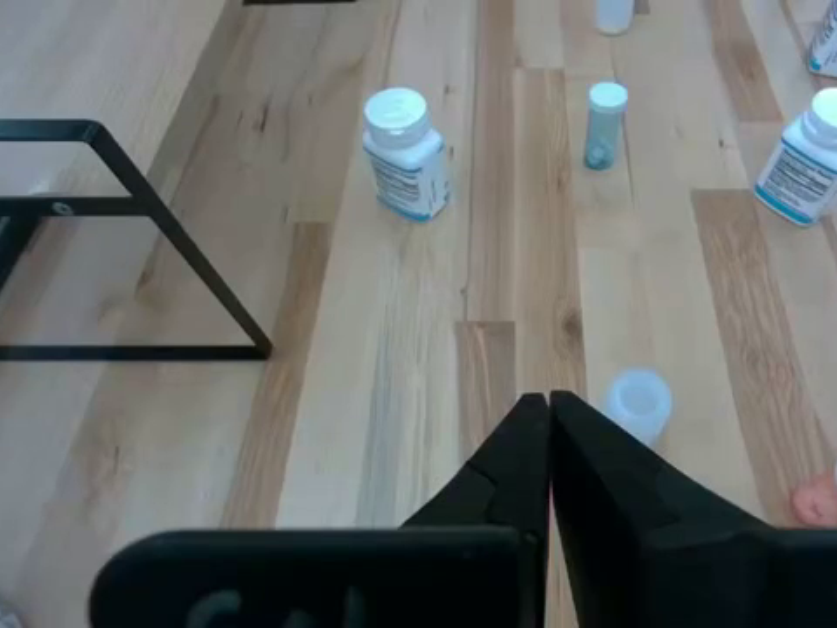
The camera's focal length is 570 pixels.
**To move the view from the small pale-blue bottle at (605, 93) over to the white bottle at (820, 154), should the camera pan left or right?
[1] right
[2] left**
1

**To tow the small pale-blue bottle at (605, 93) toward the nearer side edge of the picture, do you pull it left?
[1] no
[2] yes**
1

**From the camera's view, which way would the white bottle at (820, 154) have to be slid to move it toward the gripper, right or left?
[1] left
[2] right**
1

